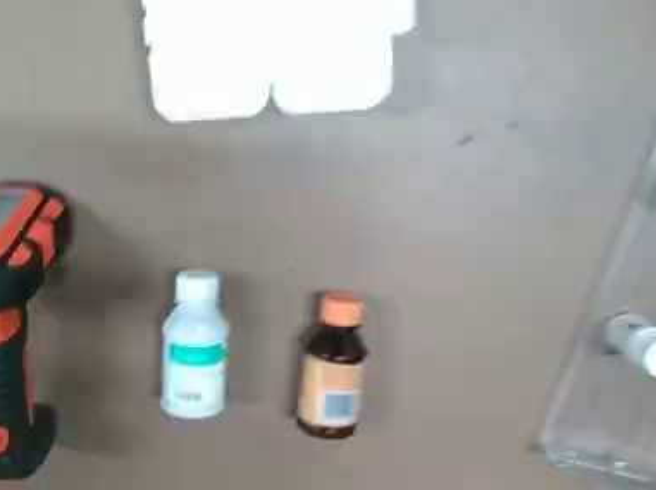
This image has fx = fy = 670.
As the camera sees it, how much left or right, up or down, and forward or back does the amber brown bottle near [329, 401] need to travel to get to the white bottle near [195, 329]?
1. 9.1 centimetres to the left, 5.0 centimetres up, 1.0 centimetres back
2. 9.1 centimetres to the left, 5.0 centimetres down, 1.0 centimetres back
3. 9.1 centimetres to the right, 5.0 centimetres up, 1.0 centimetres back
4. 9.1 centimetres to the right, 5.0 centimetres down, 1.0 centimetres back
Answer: 1
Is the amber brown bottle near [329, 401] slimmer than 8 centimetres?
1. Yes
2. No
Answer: 1
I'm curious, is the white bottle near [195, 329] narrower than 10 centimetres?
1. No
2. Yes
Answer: 2
